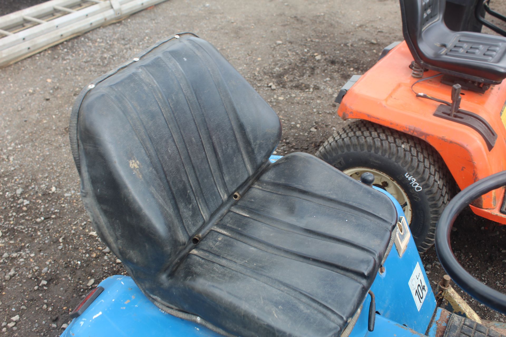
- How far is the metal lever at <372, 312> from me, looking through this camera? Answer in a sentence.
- The range from the camera to the metal lever at <372, 312> is 1.13 m.
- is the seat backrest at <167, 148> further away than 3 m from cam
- Nope
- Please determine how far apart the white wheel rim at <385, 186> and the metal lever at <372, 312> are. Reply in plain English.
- Straight-line distance, the white wheel rim at <385, 186> to the metal lever at <372, 312>: 0.53 m.
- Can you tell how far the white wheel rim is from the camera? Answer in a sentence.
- The white wheel rim sits 1.59 m from the camera.
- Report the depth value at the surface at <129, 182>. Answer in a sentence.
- The depth of the surface at <129, 182> is 1.07 m.
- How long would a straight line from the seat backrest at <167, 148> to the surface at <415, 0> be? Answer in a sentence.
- Taking depth into account, the seat backrest at <167, 148> and the surface at <415, 0> are 0.85 m apart.
